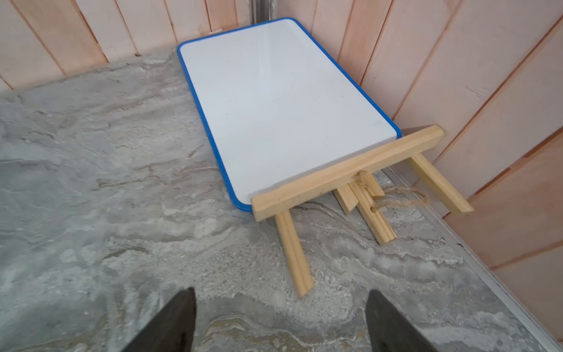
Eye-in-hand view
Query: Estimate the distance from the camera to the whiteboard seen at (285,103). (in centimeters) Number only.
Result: 31.8
